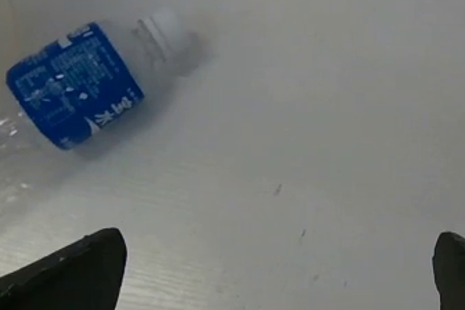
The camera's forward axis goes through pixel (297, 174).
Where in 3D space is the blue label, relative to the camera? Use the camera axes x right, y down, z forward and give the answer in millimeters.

(-140, -54, 338)

